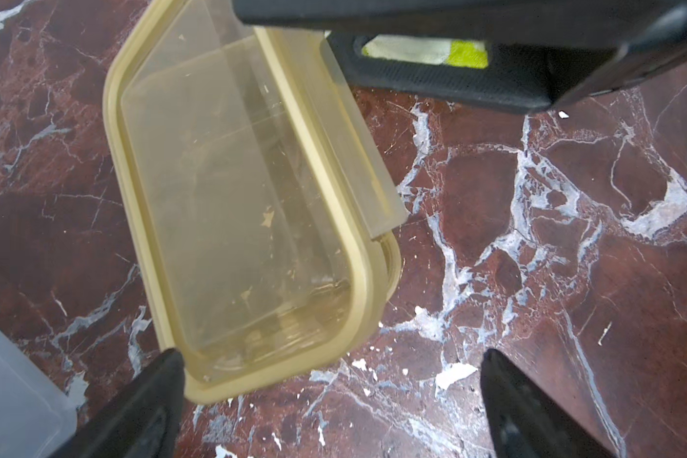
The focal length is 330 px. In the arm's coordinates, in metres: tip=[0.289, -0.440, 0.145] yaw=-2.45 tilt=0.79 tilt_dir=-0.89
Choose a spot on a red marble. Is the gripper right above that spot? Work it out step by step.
Red marble: at (599, 235)
Going straight down, the gripper lands at: (335, 362)
Gap right in the image ≈ 0.191 m
Gap up in the image ≈ 0.058 m
Image right, in the arm's axes = (cos(yaw), sin(yaw)) = (cos(-2.45), sin(-2.45)) = (-0.770, -0.638)
Image up, in the arm's axes = (-sin(yaw), cos(yaw)) = (0.638, -0.770)
Move = gap right × image right + gap up × image up = 0.191 × (-0.770, -0.638) + 0.058 × (0.638, -0.770) = (-0.110, -0.167) m
Target = tip + move = (0.289, -0.440) + (-0.110, -0.167) = (0.179, -0.607) m
Length of the move = √((-0.110)² + (-0.167)²) = 0.200 m
Lined up (within 0.02 m)? 0.200 ≥ 0.02, so no
